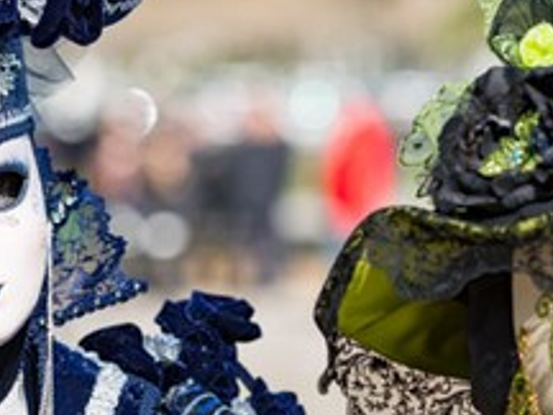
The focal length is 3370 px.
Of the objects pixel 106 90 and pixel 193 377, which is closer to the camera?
pixel 193 377

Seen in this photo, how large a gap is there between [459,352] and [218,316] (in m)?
0.81

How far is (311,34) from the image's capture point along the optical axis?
52.6 metres

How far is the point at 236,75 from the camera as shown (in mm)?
42707

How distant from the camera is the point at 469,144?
381cm

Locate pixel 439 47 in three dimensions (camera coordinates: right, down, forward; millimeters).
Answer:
(1121, -1103, 23261)

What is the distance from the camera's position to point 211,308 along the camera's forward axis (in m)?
4.84

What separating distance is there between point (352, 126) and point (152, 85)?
42.3 ft

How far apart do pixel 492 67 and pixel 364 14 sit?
46.3m

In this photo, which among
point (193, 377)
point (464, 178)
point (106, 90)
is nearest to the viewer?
point (464, 178)

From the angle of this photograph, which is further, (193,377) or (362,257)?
(193,377)

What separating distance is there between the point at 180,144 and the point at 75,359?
14.2 m

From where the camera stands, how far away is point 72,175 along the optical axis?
4.75 m

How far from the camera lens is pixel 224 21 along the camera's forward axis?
52863 mm

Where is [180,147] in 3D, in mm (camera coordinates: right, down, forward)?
(-538, -337, 18886)

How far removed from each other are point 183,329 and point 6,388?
345 millimetres

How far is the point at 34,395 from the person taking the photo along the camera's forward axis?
4637 millimetres

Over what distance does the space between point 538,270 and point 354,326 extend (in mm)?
360

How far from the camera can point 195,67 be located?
152 feet

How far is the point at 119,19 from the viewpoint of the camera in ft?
15.3

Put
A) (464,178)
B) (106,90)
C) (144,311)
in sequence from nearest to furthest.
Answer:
(464,178) → (144,311) → (106,90)

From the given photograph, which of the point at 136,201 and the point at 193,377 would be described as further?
the point at 136,201

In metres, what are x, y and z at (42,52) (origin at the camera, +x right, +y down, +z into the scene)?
(-0.33, -0.21, 4.68)
